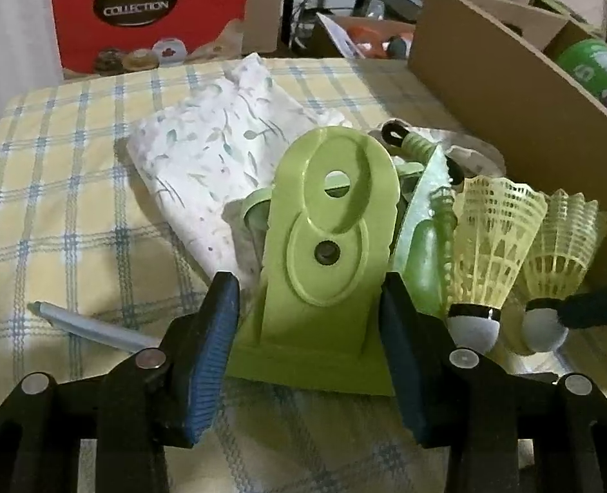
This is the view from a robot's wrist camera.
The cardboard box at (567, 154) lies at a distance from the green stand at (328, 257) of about 0.198 m.
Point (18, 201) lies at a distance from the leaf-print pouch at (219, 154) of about 0.131 m.
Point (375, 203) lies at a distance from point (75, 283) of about 0.152 m.
